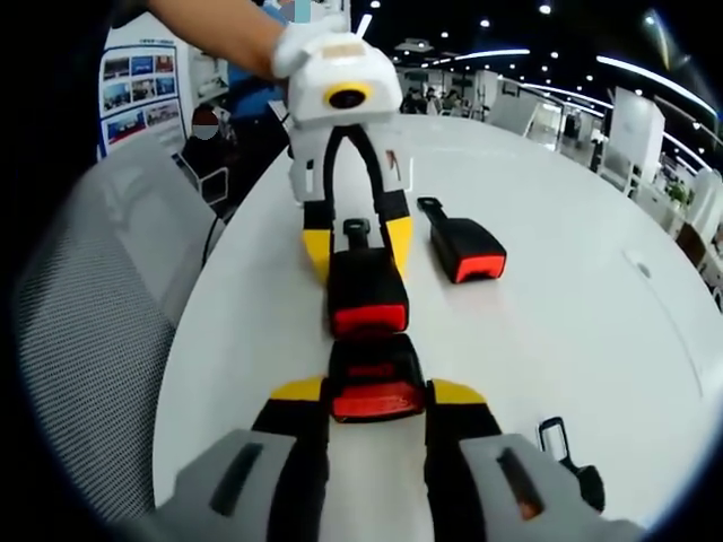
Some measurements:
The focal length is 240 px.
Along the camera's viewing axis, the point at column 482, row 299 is 17.7 centimetres out.
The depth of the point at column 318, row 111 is 12.7 centimetres.
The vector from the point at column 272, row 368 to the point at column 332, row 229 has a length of 11.4 centimetres.
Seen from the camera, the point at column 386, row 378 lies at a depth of 10.8 centimetres.
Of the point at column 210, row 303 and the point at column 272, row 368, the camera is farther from the point at column 210, row 303.
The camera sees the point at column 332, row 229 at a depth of 18.5 centimetres.
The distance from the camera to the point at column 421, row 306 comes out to 17.7 centimetres.
